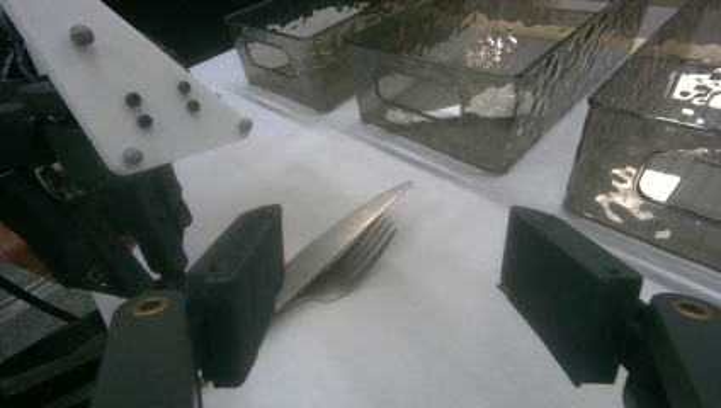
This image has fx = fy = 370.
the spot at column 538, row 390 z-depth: 167 mm
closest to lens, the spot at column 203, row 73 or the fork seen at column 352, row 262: The fork seen at column 352, row 262
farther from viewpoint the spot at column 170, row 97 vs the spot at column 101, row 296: The spot at column 101, row 296
